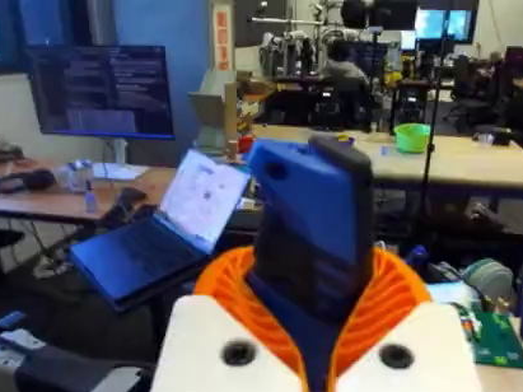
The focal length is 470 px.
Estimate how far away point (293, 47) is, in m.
5.052
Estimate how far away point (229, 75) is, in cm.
248.6
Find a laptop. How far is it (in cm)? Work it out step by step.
Location: (143, 253)
Opposite edges: (98, 287), (240, 171)
Size in the image = sqrt((240 - 98)^2 + (287 - 171)^2) = 183 px
Real size: about 41.2 cm
Distance from the camera = focal length * real size / size in the image = 470 * 41.2 / 183 = 105.8 cm
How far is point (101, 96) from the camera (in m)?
1.857
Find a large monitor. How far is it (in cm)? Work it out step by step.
Location: (101, 93)
Opposite edges: (101, 46), (101, 136)
Size in the image = 136 - 46 = 90 px
Real size: about 35.4 cm
Distance from the camera = focal length * real size / size in the image = 470 * 35.4 / 90 = 184.9 cm
